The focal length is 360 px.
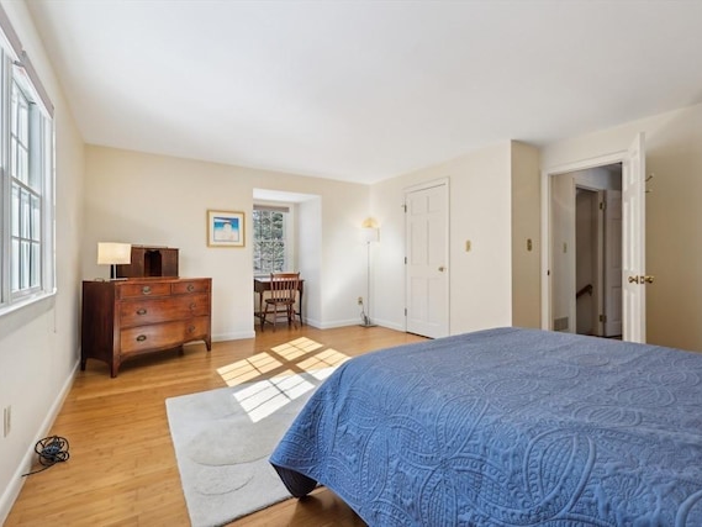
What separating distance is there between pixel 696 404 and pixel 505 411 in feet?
1.78

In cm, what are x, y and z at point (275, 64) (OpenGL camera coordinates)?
(-49, 130, -236)

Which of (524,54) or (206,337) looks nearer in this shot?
(524,54)

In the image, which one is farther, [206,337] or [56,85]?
[206,337]

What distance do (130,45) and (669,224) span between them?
4.39m

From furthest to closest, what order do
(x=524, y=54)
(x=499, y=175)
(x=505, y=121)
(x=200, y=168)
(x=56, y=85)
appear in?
(x=200, y=168) > (x=499, y=175) > (x=505, y=121) > (x=56, y=85) > (x=524, y=54)

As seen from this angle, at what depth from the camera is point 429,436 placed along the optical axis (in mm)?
995

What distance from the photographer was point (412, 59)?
2.28m

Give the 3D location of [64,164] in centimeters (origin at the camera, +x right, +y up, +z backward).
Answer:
(-229, 79, -293)

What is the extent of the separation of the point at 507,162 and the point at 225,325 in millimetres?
3986

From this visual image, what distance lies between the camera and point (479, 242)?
413cm

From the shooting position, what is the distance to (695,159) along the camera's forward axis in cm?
293

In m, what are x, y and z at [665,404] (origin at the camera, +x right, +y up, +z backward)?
(0.87, -0.39, -0.96)

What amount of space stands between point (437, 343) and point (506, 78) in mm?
2006

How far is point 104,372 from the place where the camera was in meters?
3.46

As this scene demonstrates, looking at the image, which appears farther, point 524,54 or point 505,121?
point 505,121

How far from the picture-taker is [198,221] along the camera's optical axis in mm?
4613

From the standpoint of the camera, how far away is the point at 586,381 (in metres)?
1.15

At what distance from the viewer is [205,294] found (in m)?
4.09

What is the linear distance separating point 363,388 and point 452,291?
3406mm

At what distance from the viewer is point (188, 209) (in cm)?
456

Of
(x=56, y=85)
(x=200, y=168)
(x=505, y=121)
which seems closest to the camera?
(x=56, y=85)

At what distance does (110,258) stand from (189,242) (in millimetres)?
1159
